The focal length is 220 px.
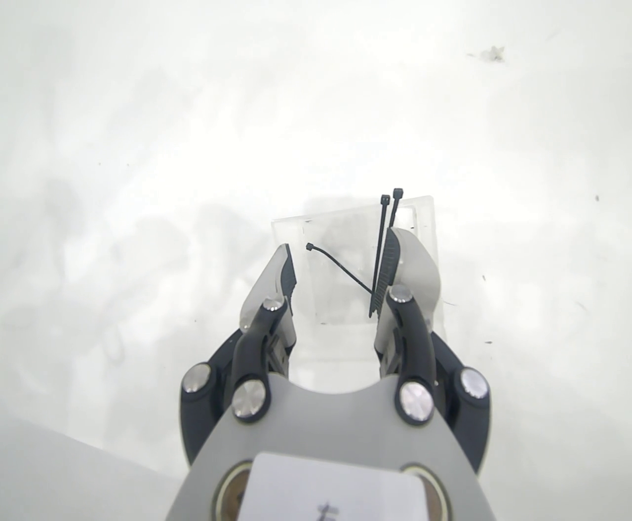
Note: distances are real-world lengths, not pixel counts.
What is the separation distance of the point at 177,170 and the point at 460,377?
0.772 feet

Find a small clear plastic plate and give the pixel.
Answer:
(326, 232)

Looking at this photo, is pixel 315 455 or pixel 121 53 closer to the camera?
pixel 315 455

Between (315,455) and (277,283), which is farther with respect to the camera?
(277,283)

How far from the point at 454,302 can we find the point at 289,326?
122 millimetres

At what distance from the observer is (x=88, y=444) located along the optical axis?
0.245 metres

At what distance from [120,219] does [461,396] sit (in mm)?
282

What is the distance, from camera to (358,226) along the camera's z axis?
16.2 cm

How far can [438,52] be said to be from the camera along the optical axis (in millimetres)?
140

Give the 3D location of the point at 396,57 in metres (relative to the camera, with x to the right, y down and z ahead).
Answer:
(0.041, -0.123, 0.146)

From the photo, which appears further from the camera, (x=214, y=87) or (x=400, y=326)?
(x=214, y=87)

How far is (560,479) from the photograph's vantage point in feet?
0.508

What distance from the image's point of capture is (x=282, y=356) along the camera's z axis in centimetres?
8.4

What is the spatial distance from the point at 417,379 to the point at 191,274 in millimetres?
203

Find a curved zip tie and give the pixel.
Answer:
(340, 267)

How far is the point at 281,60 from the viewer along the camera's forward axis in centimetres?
16.2

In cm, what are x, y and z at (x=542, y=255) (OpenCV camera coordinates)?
(13.3, 0.8, 14.1)

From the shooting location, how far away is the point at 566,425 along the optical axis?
0.150 meters

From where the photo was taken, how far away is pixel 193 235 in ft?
0.628
